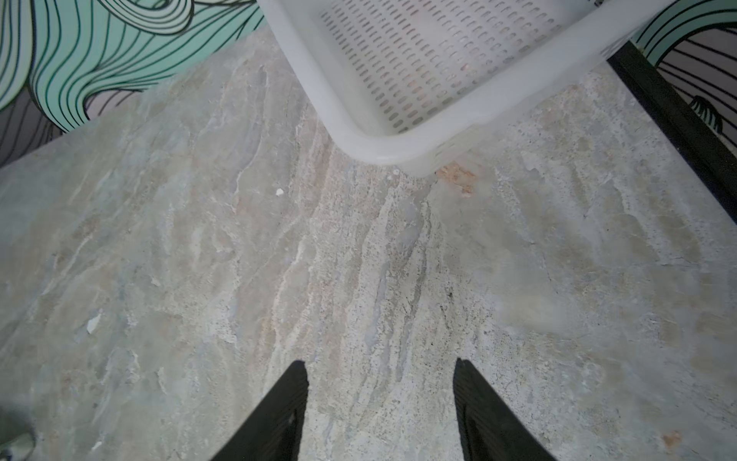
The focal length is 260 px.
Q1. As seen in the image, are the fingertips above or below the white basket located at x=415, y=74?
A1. below

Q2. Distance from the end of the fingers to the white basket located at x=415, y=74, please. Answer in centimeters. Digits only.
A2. 25.3

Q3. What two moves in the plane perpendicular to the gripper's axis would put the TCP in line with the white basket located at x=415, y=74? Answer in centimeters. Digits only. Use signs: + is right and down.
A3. 4.0, -10.1

